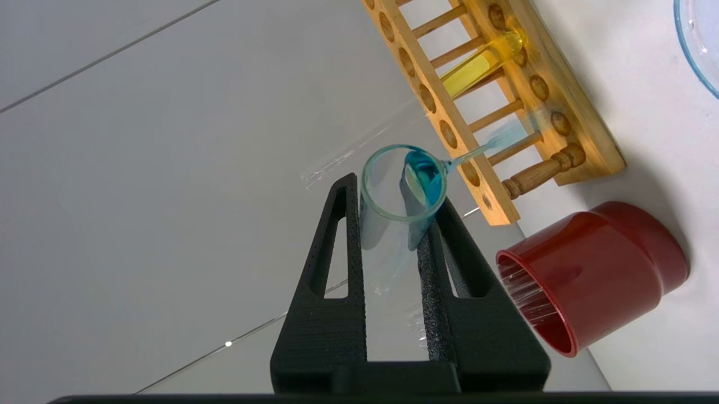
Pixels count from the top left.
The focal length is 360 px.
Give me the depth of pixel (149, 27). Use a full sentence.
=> The depth at pixel (149, 27) is 46.9 centimeters.
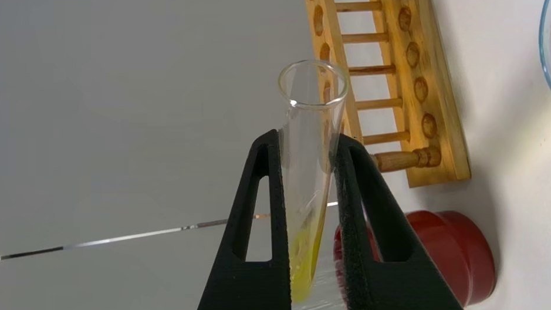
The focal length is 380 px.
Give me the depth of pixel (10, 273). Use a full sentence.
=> The depth at pixel (10, 273) is 40.2 centimeters.
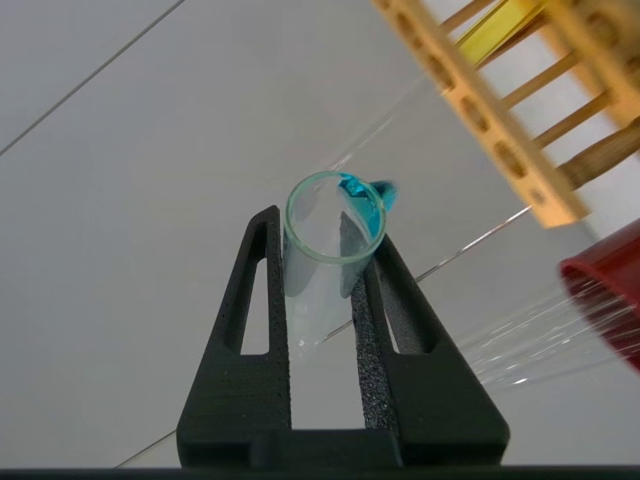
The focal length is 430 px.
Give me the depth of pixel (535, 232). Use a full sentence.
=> The depth at pixel (535, 232) is 42.5 centimeters.
